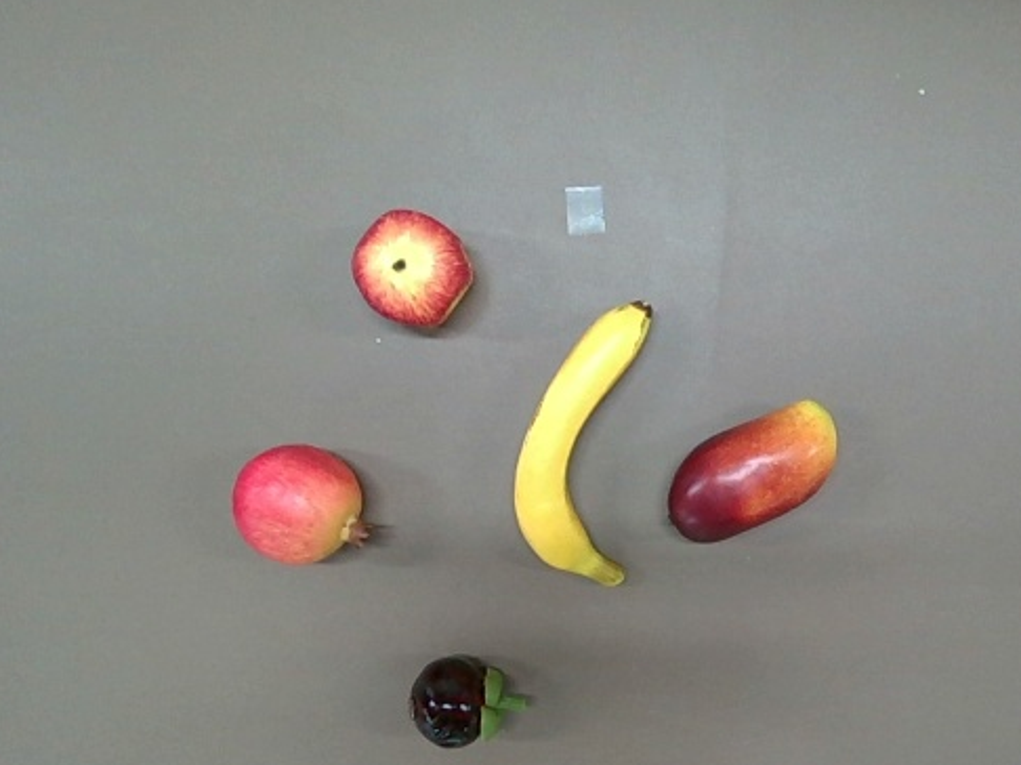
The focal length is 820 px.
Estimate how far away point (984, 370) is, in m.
0.55
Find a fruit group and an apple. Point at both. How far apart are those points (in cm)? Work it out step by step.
Fruit group: at (295, 492), depth ≈ 49.8 cm
Apple: at (412, 263), depth ≈ 47.7 cm
Gap in the image plane ≈ 15.5 cm
Depth gap = 49.8 − 47.7 = 2.1 cm
Distance = √(gap in the image plane² + depth gap²) = √(15.5² + 2.1²) = 15.6 cm
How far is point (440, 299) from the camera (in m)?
0.49
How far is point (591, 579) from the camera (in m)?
0.56
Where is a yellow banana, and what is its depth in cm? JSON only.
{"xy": [553, 526], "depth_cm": 53.7}
